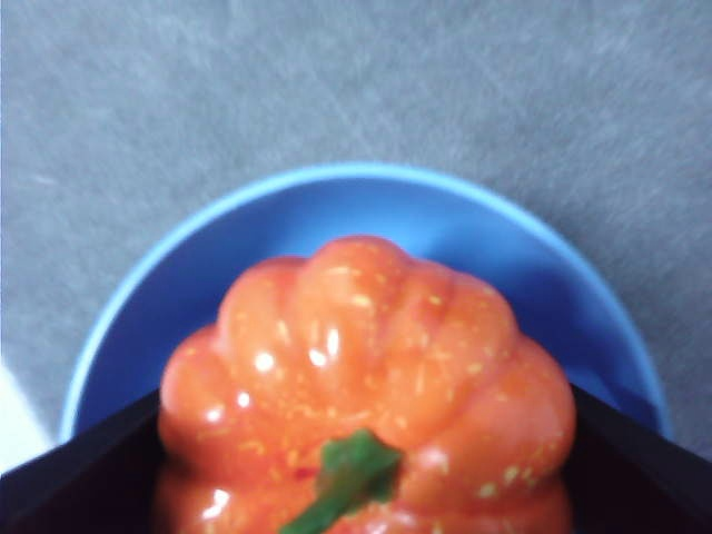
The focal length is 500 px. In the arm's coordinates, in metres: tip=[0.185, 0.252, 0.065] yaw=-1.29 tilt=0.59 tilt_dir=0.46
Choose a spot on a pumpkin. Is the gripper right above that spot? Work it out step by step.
Pumpkin: at (367, 379)
Where the gripper would land: (368, 386)
Gap right in the image ≈ 0.005 m
Gap up in the image ≈ 0.002 m
Image right, in the arm's axes = (cos(yaw), sin(yaw)) = (cos(-1.29), sin(-1.29)) = (0.277, -0.961)
Image up, in the arm's axes = (-sin(yaw), cos(yaw)) = (0.961, 0.277)
Move = gap right × image right + gap up × image up = 0.005 × (0.277, -0.961) + 0.002 × (0.961, 0.277) = (0.003, -0.004) m
Target = tip + move = (0.185, 0.252) + (0.003, -0.004) = (0.188, 0.248) m
Length of the move = √(0.003² + (-0.004)²) = 0.005 m
Lined up (within 0.02 m)? 0.005 < 0.02, so yes
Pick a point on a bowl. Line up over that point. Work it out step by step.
Bowl: at (168, 288)
Where the gripper would land: (368, 386)
Gap right in the image ≈ -0.052 m
Gap up in the image ≈ 0.023 m
Image right, in the arm's axes = (cos(yaw), sin(yaw)) = (cos(-1.29), sin(-1.29)) = (0.277, -0.961)
Image up, in the arm's axes = (-sin(yaw), cos(yaw)) = (0.961, 0.277)
Move = gap right × image right + gap up × image up = -0.052 × (0.277, -0.961) + 0.023 × (0.961, 0.277) = (0.008, 0.056) m
Target = tip + move = (0.185, 0.252) + (0.008, 0.056) = (0.193, 0.308) m
Length of the move = √(0.008² + 0.056²) = 0.057 m
Already lined up (within 0.02 m)? 0.057 ≥ 0.02, so no
